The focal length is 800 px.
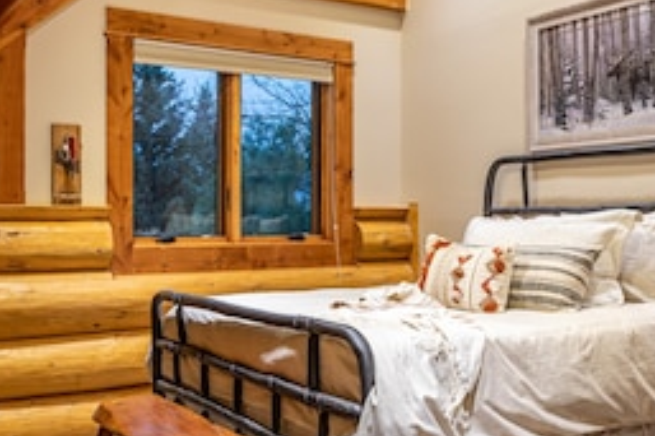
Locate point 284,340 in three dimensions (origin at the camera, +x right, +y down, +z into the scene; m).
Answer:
(-0.14, 0.38, 2.47)

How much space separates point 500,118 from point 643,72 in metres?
0.97

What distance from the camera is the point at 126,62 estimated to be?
4.54 metres

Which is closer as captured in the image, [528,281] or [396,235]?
[528,281]

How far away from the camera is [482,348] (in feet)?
7.68

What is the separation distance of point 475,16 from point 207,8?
1619 millimetres

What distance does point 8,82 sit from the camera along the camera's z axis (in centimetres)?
418

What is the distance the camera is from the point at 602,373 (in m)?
2.61

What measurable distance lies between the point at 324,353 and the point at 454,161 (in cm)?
304

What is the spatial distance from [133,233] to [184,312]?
1.60 metres

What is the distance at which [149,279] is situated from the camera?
4426 millimetres

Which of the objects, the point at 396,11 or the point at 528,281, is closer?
the point at 528,281

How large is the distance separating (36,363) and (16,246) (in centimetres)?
60

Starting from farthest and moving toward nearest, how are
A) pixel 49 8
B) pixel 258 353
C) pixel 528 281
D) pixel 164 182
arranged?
pixel 164 182 → pixel 49 8 → pixel 528 281 → pixel 258 353

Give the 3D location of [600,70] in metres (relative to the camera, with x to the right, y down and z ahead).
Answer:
(1.36, -0.74, 4.14)

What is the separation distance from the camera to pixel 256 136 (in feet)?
16.9

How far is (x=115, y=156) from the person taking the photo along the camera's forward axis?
4.48 m

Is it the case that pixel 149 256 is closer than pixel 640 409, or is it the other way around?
pixel 640 409

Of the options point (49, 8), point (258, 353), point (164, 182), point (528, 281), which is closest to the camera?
point (258, 353)

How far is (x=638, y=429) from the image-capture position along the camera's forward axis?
110 inches

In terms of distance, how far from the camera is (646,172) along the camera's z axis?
397 centimetres

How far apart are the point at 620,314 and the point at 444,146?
2.47 meters

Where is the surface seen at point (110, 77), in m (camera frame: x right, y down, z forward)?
(-1.22, -0.78, 4.49)
